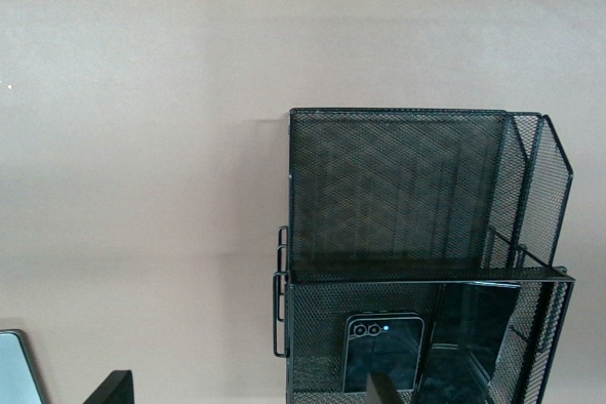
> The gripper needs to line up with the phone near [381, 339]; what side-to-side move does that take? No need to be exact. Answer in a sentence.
The off-center distance of the phone near [381, 339] from the gripper centerline is 11 cm right.
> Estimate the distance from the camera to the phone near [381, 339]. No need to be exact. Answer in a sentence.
The z-distance from the camera to the phone near [381, 339] is 37 cm.
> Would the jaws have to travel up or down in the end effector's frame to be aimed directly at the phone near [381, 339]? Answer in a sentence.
For pointing at the phone near [381, 339], the required vertical shift in gripper coordinates is down.
